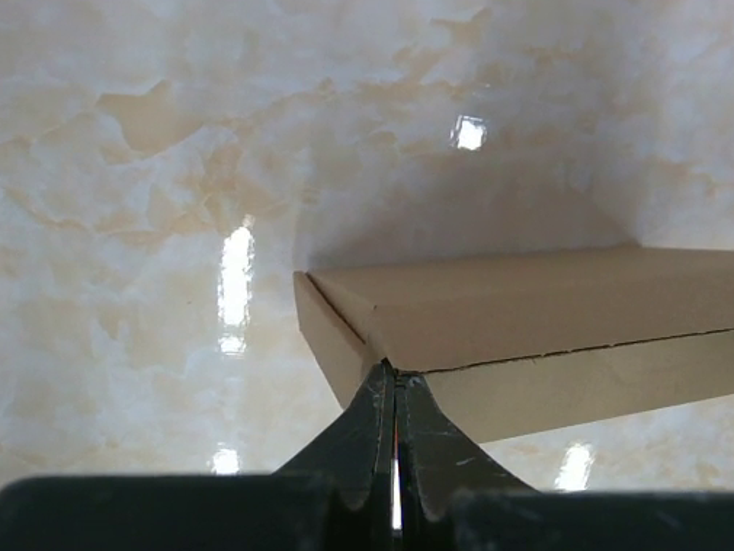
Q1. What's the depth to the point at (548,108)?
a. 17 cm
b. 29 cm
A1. b

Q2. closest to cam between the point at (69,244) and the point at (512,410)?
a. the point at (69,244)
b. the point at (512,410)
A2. b

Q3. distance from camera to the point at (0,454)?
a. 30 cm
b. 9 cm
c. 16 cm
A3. a

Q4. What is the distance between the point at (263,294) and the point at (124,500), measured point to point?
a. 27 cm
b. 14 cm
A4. a

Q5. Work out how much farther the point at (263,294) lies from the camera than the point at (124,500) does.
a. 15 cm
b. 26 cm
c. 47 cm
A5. b

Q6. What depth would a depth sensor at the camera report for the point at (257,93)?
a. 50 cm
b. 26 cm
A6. b

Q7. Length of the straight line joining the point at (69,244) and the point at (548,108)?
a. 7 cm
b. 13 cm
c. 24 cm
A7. c

